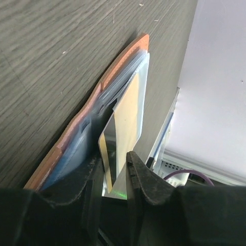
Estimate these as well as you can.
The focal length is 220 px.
Suppose you drive the end effector forward by 4 centimetres. Would you still come up short of the card at (124, 123)?
Answer:
no
Could you tell me how far to the left or right the card at (124, 123) is from the fingers?
Answer:
right: 0.8 centimetres
